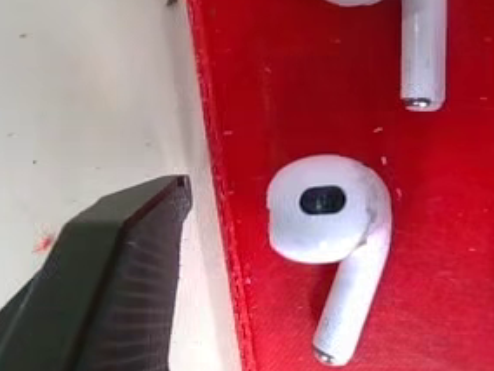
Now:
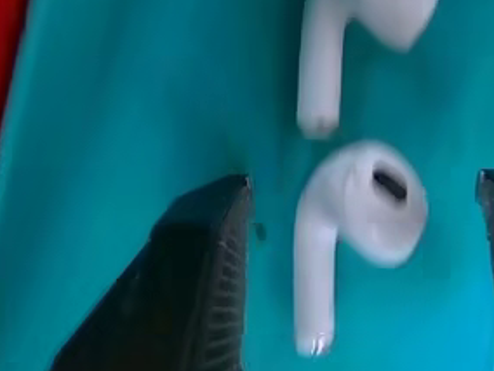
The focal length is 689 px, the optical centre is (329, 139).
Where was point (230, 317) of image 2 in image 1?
on the gripper
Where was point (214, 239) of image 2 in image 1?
on the gripper
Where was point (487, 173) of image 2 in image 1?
on the gripper
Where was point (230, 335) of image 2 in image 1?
on the gripper
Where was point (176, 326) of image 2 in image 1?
on the gripper
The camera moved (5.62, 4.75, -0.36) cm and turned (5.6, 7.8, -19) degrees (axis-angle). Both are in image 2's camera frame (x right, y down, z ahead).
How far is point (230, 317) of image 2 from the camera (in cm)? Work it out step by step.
Match in image 1: it moves with the camera, so can't triangulate
Estimated depth: about 7.6 cm
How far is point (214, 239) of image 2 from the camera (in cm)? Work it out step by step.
Match in image 1: it moves with the camera, so can't triangulate
Estimated depth: about 7.5 cm
